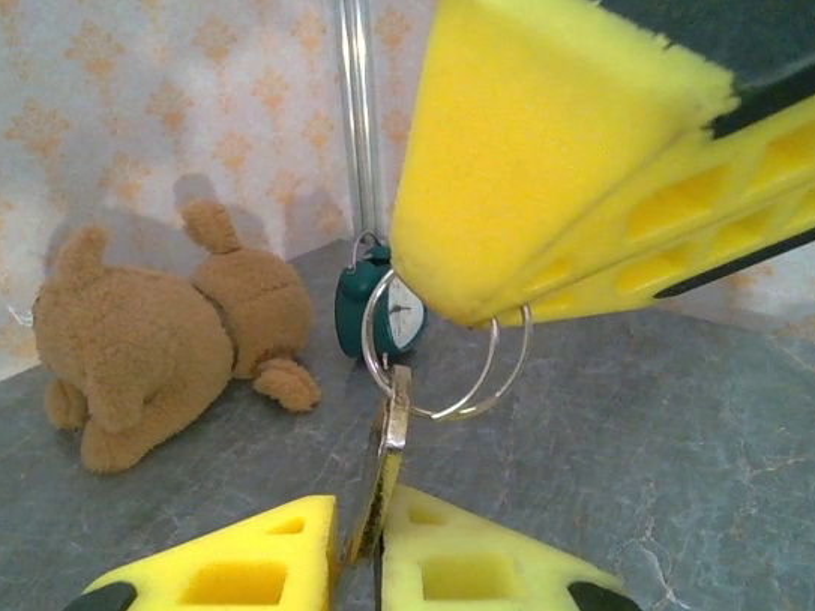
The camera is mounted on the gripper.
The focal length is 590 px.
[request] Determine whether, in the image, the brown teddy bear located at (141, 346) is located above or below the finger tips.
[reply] In the image, the brown teddy bear located at (141, 346) is above the finger tips.
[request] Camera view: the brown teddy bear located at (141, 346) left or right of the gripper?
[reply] Left, no doubt.
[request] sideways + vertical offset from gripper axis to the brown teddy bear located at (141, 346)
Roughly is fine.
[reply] Go 15 cm to the left and 13 cm down.
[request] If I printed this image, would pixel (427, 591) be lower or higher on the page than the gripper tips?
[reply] In the image, pixel (427, 591) appears lower than the gripper tips.
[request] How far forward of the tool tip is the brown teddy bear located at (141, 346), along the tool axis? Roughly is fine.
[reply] Approx. 28 cm.
